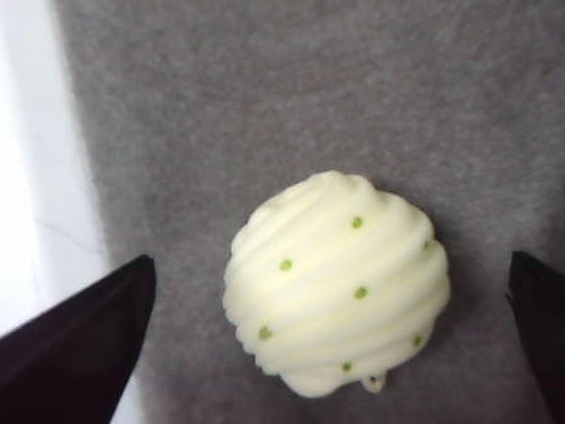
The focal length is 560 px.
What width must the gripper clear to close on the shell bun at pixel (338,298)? 54 mm
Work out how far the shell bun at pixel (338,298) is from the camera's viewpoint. 130 mm
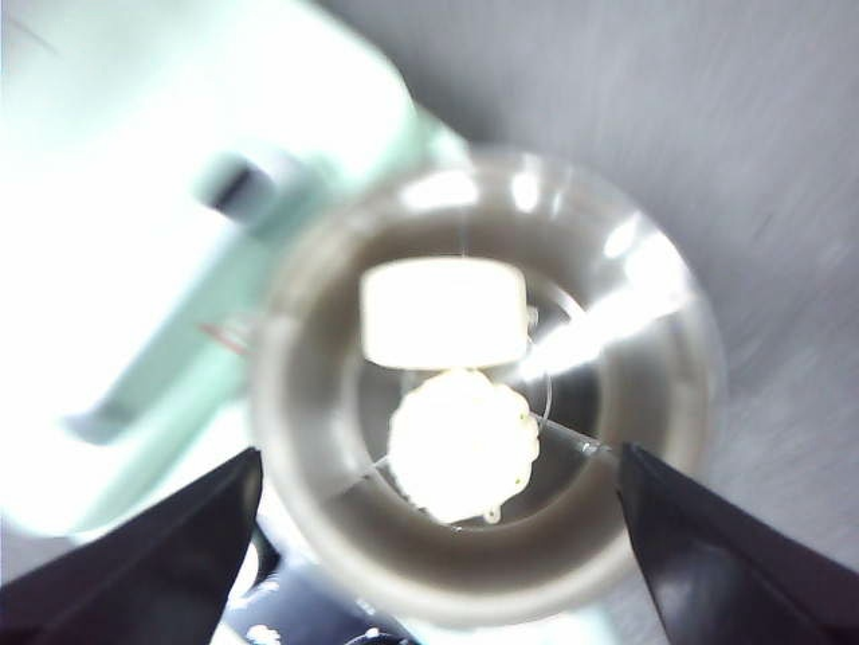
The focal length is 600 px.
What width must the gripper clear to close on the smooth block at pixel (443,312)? 41 mm
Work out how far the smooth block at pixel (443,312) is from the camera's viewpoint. 213 mm
